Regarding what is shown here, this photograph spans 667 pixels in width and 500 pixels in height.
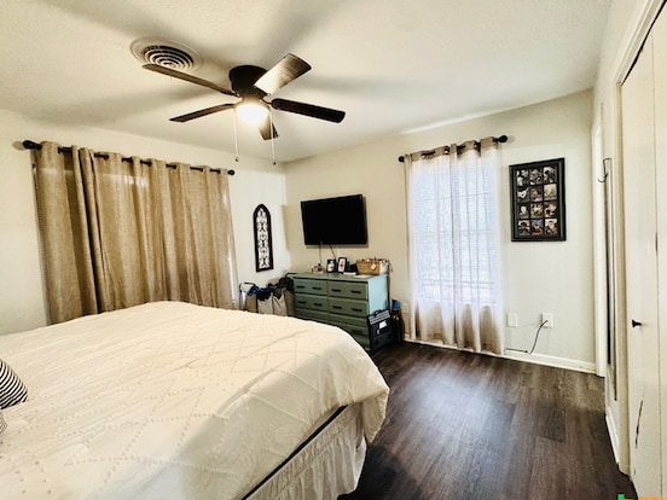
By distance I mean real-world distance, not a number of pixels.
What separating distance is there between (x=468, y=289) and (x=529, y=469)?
5.35 ft

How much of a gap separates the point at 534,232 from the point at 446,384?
1.56m

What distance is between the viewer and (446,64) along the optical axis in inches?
74.5

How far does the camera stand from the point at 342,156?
12.5 feet

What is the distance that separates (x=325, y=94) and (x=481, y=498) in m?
2.63

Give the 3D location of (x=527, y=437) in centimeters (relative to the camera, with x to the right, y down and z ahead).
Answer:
(119, 114, 184)

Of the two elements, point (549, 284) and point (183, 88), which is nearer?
point (183, 88)

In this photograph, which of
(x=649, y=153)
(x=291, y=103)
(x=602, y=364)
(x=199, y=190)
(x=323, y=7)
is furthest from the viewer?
(x=199, y=190)

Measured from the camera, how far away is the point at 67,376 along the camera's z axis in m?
1.31

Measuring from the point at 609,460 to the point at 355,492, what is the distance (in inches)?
54.3

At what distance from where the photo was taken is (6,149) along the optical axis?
2.25 m

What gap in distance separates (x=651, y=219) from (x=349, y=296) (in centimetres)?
263

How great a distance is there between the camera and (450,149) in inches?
117

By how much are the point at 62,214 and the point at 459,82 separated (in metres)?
3.29

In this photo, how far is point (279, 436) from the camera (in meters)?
1.13

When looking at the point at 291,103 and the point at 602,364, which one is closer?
the point at 291,103

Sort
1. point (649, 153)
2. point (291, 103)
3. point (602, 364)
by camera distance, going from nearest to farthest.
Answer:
point (649, 153) → point (291, 103) → point (602, 364)

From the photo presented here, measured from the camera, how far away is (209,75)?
189 centimetres

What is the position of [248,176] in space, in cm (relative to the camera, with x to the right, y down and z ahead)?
(-111, -97, 390)

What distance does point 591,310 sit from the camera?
250cm

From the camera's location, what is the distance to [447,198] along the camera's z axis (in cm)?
305

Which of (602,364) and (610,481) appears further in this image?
(602,364)

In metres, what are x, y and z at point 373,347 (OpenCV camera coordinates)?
(0.44, 1.02, 3.19)
